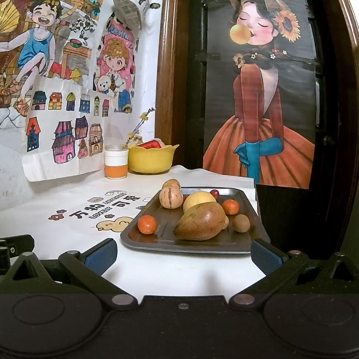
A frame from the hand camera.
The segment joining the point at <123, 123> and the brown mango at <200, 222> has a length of 62.8 cm.
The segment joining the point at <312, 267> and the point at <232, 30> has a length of 122.1 cm.
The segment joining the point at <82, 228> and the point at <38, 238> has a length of 7.9 cm.
